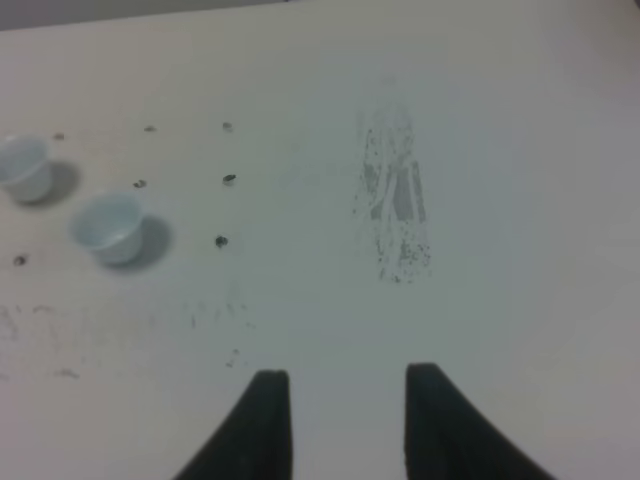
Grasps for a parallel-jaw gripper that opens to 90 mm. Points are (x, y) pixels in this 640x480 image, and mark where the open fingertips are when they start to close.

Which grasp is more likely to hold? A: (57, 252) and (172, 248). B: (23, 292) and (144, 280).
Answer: A

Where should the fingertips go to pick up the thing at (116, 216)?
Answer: [[69, 264], [163, 218]]

